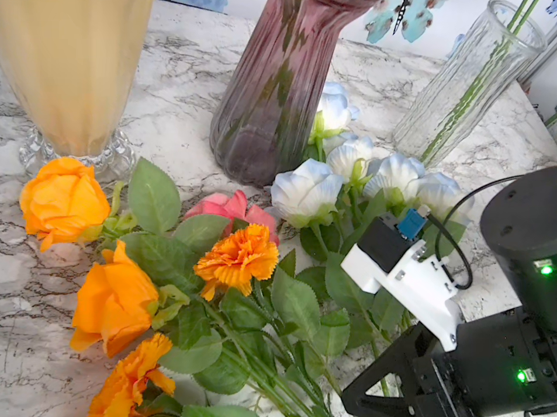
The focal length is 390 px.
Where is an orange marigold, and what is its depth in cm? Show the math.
Location: (241, 259)
Edge pixels: (206, 281), (276, 246)
Size in the image = √((276 − 206)² + (281 − 246)²) = 78 px
Real size ≈ 6.0 cm
Depth = focal length × real size ÷ size in the image = 390 × 6.0 ÷ 78 = 30.0 cm
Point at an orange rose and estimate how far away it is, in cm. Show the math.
Location: (65, 205)
Edge pixels: (43, 166), (78, 238)
Size in the image = √((78 − 43)² + (238 − 166)²) = 80 px
Real size ≈ 5.7 cm
Depth = focal length × real size ÷ size in the image = 390 × 5.7 ÷ 80 = 27.8 cm
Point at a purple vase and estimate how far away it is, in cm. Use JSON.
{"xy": [268, 108], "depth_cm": 35.4}
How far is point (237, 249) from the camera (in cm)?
29.8
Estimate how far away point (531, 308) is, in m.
0.197
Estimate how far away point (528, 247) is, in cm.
17.0
